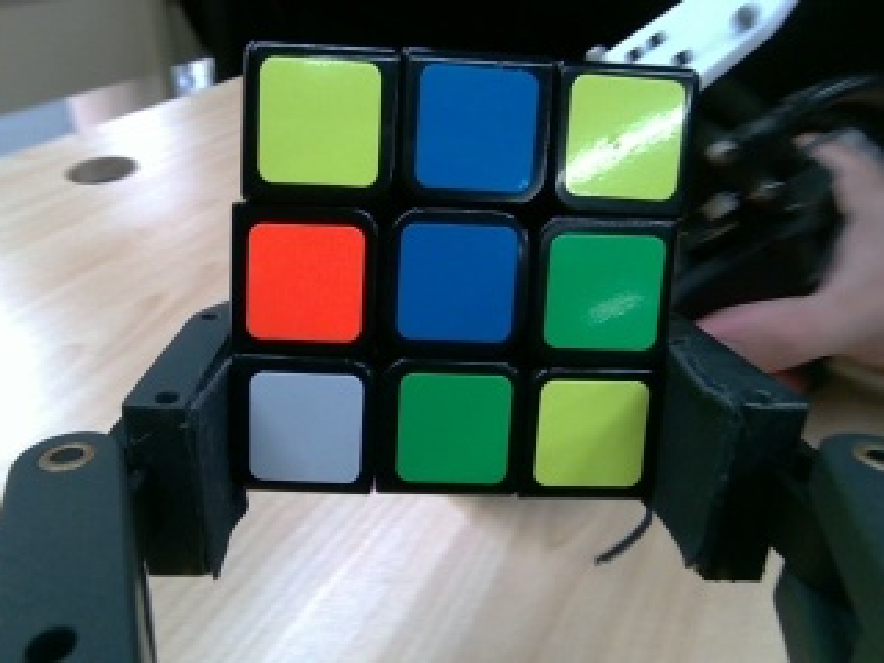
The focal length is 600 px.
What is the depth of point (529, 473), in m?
0.085
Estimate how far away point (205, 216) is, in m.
0.382
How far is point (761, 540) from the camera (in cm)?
7.3
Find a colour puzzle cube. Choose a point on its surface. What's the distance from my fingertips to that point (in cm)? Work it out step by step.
Where the fingertips would meet: pixel (420, 371), depth ≈ 11.4 cm
Colour puzzle cube: pixel (457, 211), depth ≈ 8.2 cm
Forward = object depth − fingertip depth = 8.2 − 11.4 = -3.2 cm
Right of the fingertips ≈ 0.2 cm
Down from the fingertips ≈ -2.4 cm
Total distance = √(forward² + right² + down²) = √((-3.2)² + 0.2² + (-2.4)²) = 4.0 cm
